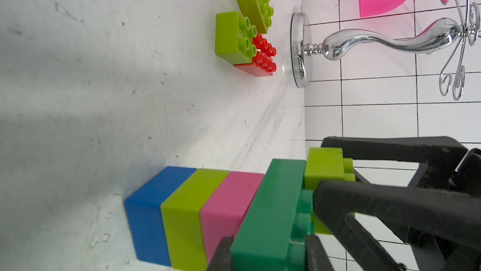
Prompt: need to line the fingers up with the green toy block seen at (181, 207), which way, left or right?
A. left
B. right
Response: A

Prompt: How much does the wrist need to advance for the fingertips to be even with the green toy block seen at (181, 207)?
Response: 15 millimeters

